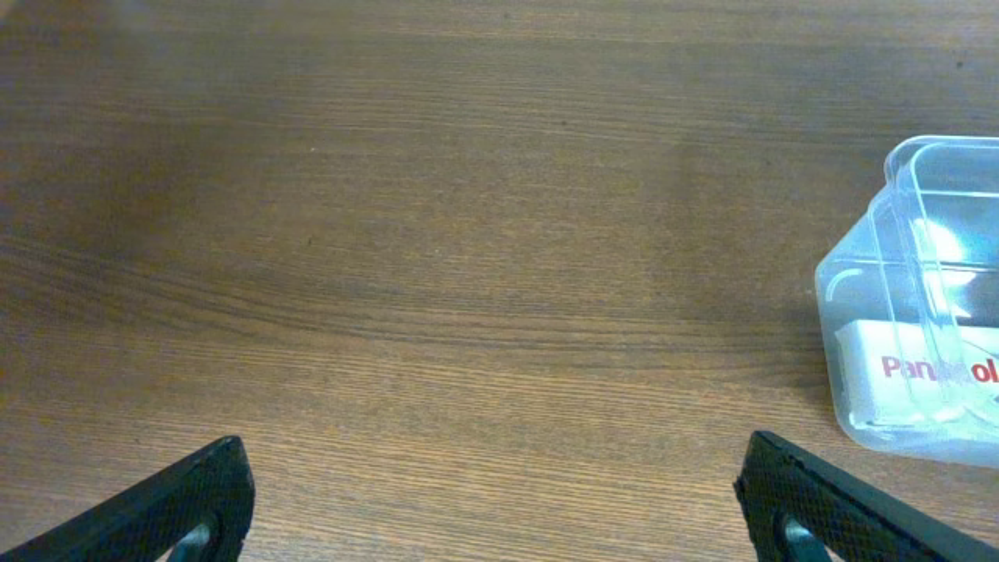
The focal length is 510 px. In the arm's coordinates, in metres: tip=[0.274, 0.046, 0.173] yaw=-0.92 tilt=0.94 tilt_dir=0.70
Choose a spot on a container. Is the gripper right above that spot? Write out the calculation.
Container: at (907, 275)
Spot straight below the gripper: (524, 514)
Error right in the picture ≈ 0.166 m
Error up in the picture ≈ 0.087 m
Picture right, in the arm's axes = (cos(yaw), sin(yaw)) = (cos(-0.92), sin(-0.92)) = (0.606, -0.796)
Picture up, in the arm's axes = (-sin(yaw), cos(yaw)) = (0.796, 0.606)
Move = error right · picture right + error up · picture up = 0.166 · (0.606, -0.796) + 0.087 · (0.796, 0.606) = (0.170, -0.079) m
Goal = tip + move = (0.274, 0.046) + (0.170, -0.079) = (0.444, -0.033) m
Distance to move = √(0.170² + (-0.079)²) = 0.187 m
Lined up (within 0.02 m)? 0.187 ≥ 0.02, so no
